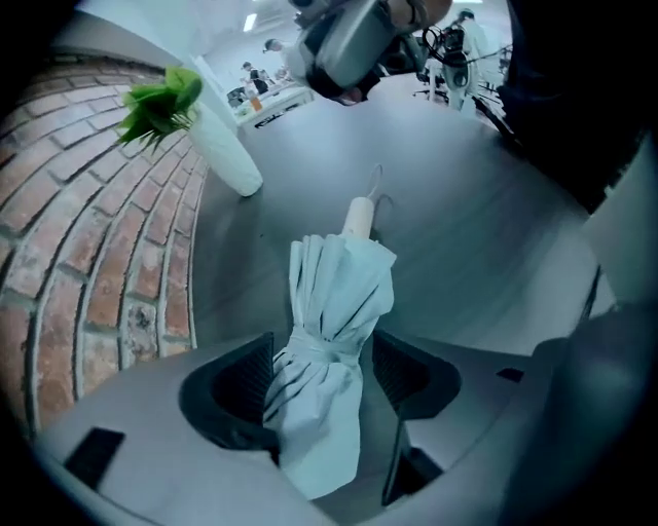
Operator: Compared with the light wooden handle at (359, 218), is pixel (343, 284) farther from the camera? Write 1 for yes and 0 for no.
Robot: 0
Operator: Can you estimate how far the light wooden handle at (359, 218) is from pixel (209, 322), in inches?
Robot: 10.9 inches
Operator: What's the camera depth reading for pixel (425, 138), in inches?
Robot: 9.7 inches
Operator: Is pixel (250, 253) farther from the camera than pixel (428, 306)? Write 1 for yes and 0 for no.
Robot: 1
